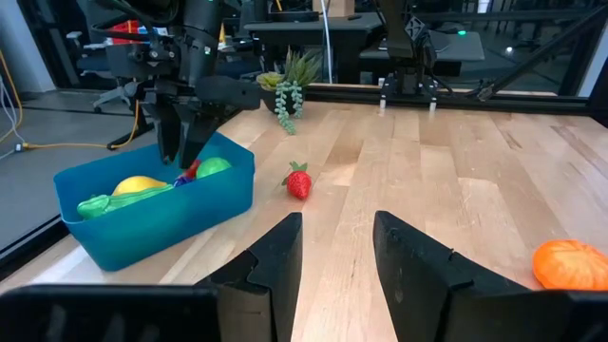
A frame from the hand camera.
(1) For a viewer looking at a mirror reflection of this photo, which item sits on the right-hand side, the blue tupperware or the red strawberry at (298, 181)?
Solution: the blue tupperware
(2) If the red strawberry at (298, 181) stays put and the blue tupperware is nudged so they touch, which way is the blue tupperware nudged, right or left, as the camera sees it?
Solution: right
